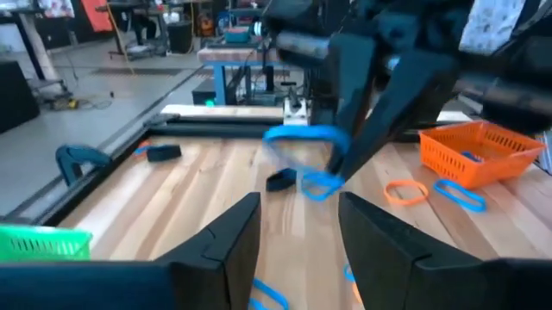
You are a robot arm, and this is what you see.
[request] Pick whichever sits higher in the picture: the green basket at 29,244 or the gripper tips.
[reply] In the picture, the gripper tips appear higher than the green basket at 29,244.
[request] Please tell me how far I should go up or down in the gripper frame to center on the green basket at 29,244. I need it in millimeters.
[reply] The up/down offset of the green basket at 29,244 from the tool axis, in gripper coordinates, is 122 millimeters down.
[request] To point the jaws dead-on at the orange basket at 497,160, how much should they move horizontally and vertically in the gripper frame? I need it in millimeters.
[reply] It's 302 millimeters right and 84 millimeters down in the gripper's frame.
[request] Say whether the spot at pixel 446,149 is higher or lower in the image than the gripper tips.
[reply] In the image, the spot at pixel 446,149 appears higher than the gripper tips.
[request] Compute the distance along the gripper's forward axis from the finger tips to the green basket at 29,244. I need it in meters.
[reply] 0.135 meters or so.
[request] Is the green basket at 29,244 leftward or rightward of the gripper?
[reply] Hmm, left.
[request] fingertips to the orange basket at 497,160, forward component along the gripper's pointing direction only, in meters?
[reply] I'd say 0.274 meters.
